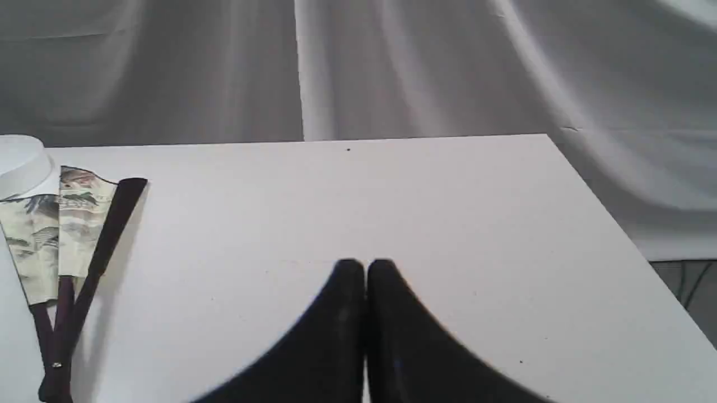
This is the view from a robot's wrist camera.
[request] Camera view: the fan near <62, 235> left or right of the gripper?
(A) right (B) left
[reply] B
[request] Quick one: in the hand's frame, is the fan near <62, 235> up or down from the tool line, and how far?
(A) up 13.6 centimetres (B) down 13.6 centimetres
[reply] B
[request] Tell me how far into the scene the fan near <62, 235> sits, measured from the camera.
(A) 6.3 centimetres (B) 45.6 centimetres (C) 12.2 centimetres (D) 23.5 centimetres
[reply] B
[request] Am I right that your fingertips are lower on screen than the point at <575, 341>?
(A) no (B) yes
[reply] A
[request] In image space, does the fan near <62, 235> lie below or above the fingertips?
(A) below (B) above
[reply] B
